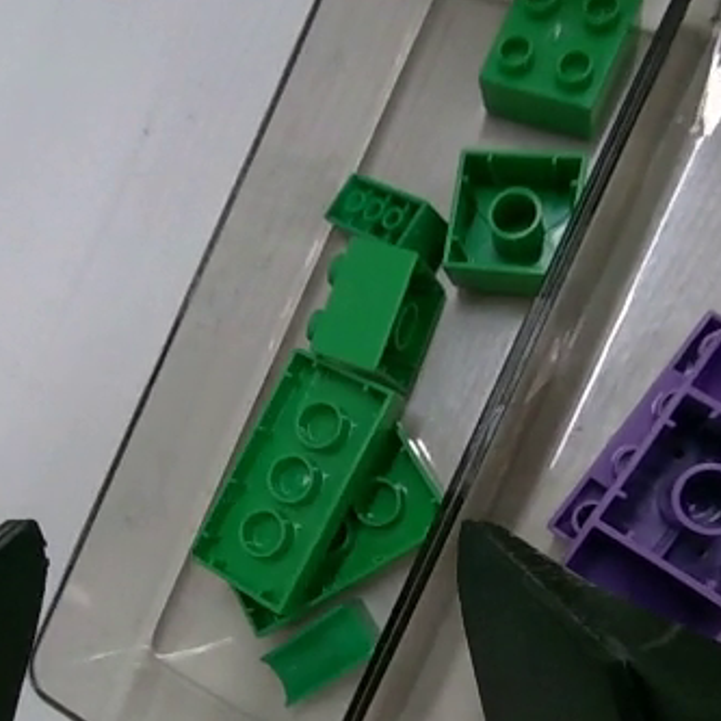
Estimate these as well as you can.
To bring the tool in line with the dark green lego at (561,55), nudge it right.
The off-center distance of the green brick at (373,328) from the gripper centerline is 3.1 cm to the right.
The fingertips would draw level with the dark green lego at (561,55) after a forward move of 13.3 cm.
